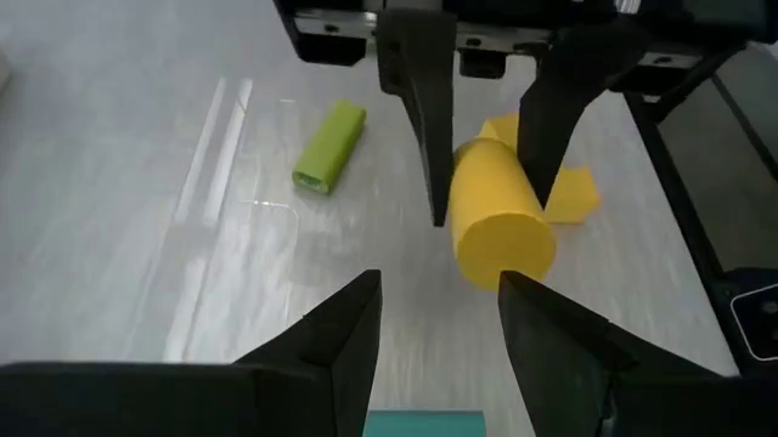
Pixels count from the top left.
Question: Is it false that the yellow cylinder block located at x=499, y=219 is closer to the camera than the green bar?
Answer: No.

Question: If the photo were rotated 180 degrees, would the yellow cylinder block located at x=499, y=219 be to the left or right of the green bar?
Answer: Left.

Question: If this photo were flipped left-to-right, would the yellow cylinder block located at x=499, y=219 be to the left or right of the green bar?
Answer: Left.

